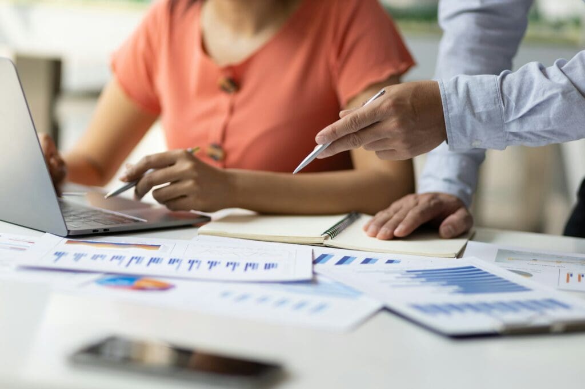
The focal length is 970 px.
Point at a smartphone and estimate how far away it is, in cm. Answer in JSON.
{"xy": [177, 363], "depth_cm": 68.6}
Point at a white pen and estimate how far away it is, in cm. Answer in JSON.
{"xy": [326, 145], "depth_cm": 98.3}
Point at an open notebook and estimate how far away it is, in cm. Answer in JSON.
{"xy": [332, 234], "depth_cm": 105.8}
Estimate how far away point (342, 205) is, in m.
1.209
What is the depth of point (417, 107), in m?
0.981
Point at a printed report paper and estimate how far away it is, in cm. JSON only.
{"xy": [244, 298], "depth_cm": 83.2}
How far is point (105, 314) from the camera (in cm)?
79.1
